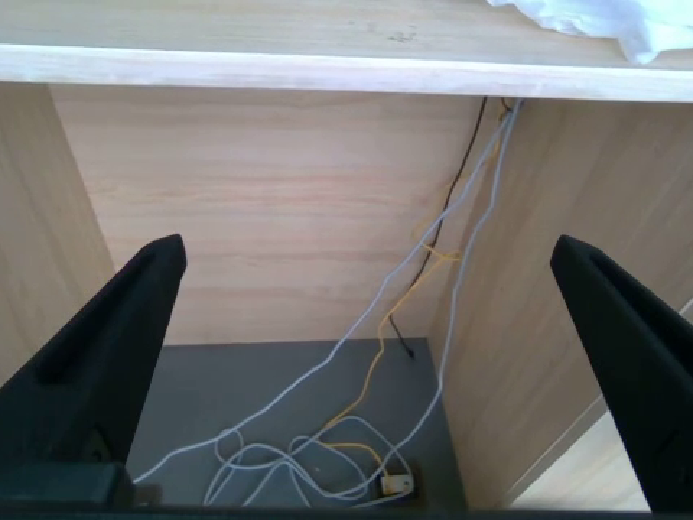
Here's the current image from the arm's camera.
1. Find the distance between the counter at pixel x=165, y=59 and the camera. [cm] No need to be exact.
The counter at pixel x=165, y=59 sits about 26cm away.
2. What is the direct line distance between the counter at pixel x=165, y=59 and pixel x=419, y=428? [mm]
Somewhere around 980mm.
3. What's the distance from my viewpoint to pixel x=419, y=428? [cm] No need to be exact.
107cm, roughly.
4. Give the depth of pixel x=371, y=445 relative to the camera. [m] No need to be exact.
1.04m, roughly.
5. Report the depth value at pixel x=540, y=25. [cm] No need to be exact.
Somewhere near 29cm.
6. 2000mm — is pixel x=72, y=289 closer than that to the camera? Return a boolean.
true
